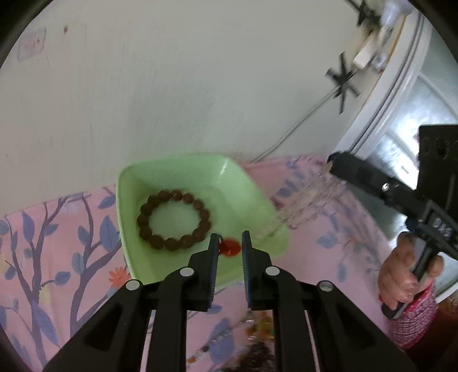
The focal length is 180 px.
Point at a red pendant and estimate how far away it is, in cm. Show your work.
Position in the image: (230, 247)
Endpoints: (230, 238), (230, 257)
Apparent size = 257 − 238 = 19 px
Real size ≈ 1.4 cm
Depth = focal length × real size ÷ apparent size = 180 × 1.4 ÷ 19 = 13.3 cm
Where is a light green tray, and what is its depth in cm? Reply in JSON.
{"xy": [183, 172], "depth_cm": 24.8}
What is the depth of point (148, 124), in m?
0.176
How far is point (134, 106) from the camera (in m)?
0.148
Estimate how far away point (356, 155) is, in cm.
50.2
